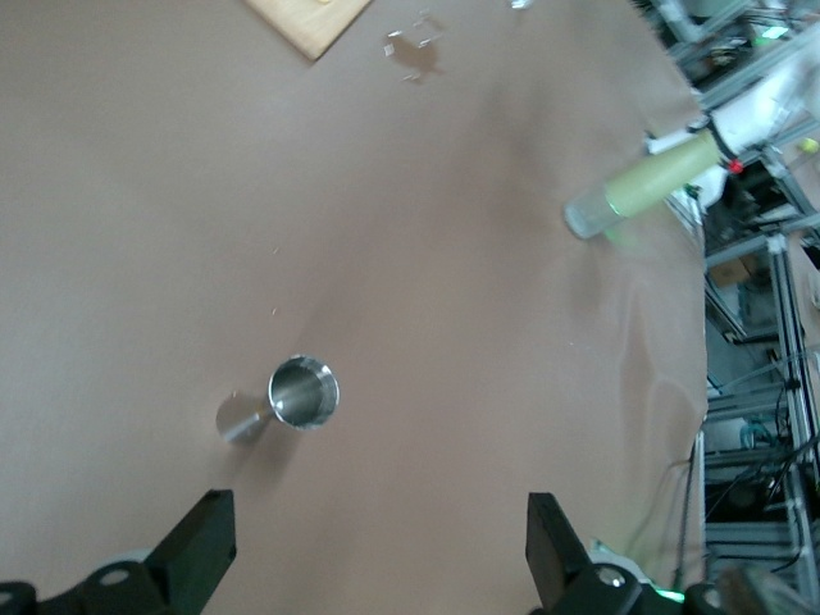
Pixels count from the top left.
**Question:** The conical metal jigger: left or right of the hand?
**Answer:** left

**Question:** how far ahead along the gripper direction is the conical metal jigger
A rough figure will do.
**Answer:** 16 cm

